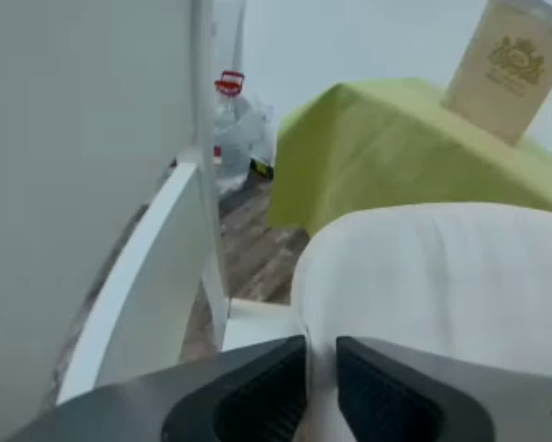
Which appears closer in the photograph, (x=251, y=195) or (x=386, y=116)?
(x=386, y=116)

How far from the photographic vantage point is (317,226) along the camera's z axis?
1.711 ft

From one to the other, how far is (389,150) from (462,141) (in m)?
0.102

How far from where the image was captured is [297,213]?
0.518 metres

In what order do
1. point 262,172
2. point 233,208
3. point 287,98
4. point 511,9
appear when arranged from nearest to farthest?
point 511,9
point 287,98
point 233,208
point 262,172

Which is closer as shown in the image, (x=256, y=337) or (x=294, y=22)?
(x=256, y=337)

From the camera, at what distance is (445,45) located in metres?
0.608

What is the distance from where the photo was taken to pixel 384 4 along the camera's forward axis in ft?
2.156

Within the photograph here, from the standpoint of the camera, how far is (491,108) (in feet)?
1.047

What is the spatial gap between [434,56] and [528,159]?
1.931 feet

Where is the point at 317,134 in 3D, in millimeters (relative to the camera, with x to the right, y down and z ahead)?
(63, -139, 381)

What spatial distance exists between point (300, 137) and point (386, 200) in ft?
0.558

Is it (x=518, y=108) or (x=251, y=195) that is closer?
(x=518, y=108)

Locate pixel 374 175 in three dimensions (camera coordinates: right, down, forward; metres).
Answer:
(0.152, -0.071, 0.363)

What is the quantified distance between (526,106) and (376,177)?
31.4cm

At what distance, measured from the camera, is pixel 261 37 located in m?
1.046

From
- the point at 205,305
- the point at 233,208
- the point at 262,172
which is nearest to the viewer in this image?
the point at 205,305

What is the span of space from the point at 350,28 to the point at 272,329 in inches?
40.95

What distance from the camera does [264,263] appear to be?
1077 millimetres

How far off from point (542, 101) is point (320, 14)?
0.903m

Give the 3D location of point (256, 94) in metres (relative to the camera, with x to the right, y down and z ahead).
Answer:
(-0.120, -0.669, 1.251)

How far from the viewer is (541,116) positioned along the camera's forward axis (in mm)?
503

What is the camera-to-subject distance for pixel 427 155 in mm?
292
